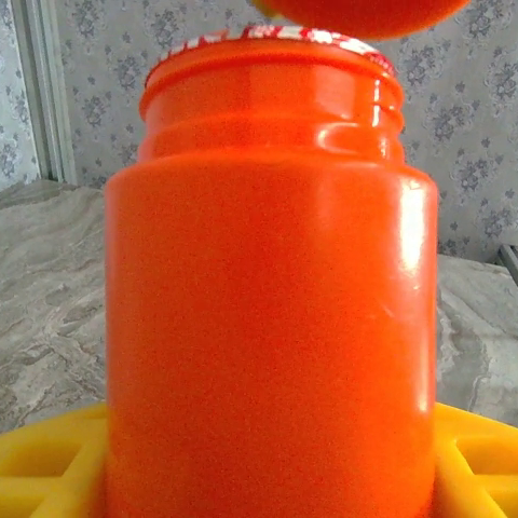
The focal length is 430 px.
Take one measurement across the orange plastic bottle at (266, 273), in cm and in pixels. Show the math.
Real size ≈ 4.4 cm
Opposite edges: (107, 273), (435, 273)
Apparent size = 435 − 107 = 328 px
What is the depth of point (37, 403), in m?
0.322
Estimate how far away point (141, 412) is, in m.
0.052
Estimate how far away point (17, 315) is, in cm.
39.9
